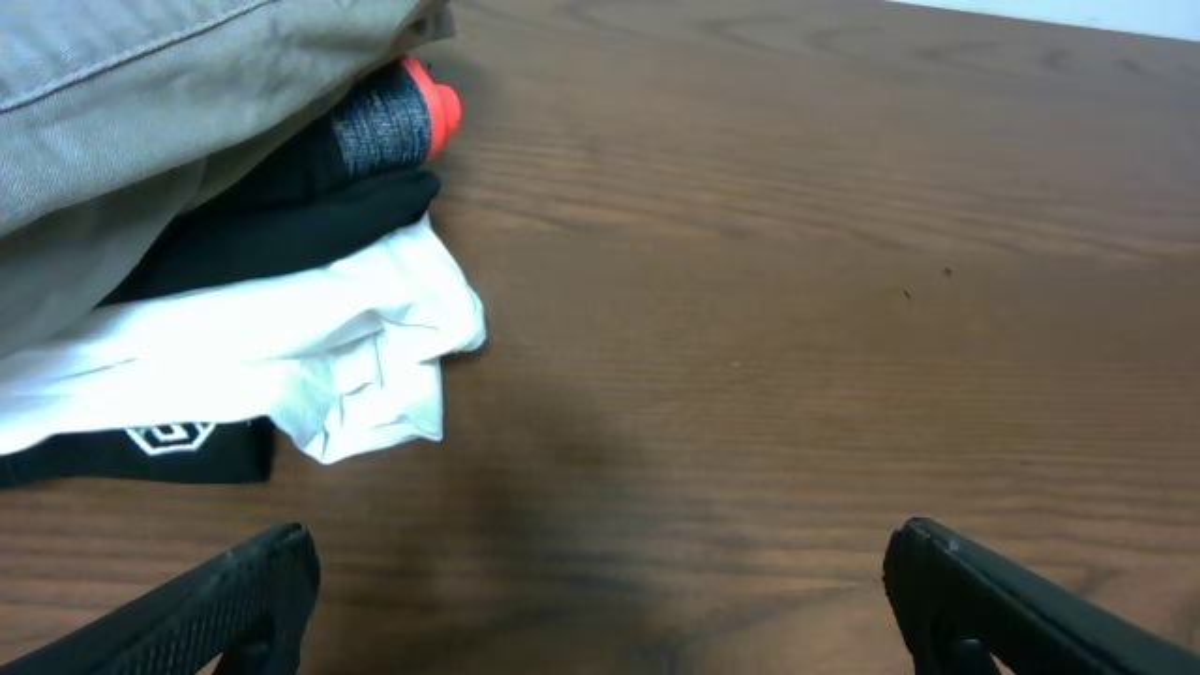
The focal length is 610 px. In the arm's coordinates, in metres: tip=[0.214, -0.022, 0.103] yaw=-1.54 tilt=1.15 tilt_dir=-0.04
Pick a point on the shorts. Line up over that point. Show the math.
Shorts: pixel (152, 75)
Spot straight below the gripper: below the image
Gap right in the image: about -0.101 m
Gap up in the image: about 0.092 m
Image right, in the arm's axes = (cos(yaw), sin(yaw)) = (cos(-1.54), sin(-1.54)) = (0.031, -1.000)
Image up, in the arm's axes = (-sin(yaw), cos(yaw)) = (1.000, 0.031)
Move = gap right * image right + gap up * image up = -0.101 * (0.031, -1.000) + 0.092 * (1.000, 0.031) = (0.089, 0.104) m
New position = tip + move = (0.214, -0.022) + (0.089, 0.104) = (0.303, 0.082) m
Length of the move = sqrt(0.089^2 + 0.104^2) = 0.137 m
Already lined up (within 0.02 m)? 0.137 >= 0.02, so no
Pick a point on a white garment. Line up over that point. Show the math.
White garment: pixel (357, 347)
Spot straight below the gripper: below the image
Gap right in the image: about -0.072 m
Gap up in the image: about 0.096 m
Image right, in the arm's axes = (cos(yaw), sin(yaw)) = (cos(-1.54), sin(-1.54)) = (0.031, -1.000)
Image up, in the arm's axes = (-sin(yaw), cos(yaw)) = (1.000, 0.031)
Move = gap right * image right + gap up * image up = -0.072 * (0.031, -1.000) + 0.096 * (1.000, 0.031) = (0.094, 0.075) m
New position = tip + move = (0.214, -0.022) + (0.094, 0.075) = (0.308, 0.053) m
Length of the move = sqrt(0.094^2 + 0.075^2) = 0.120 m
Already lined up (within 0.02 m)? 0.120 >= 0.02, so no
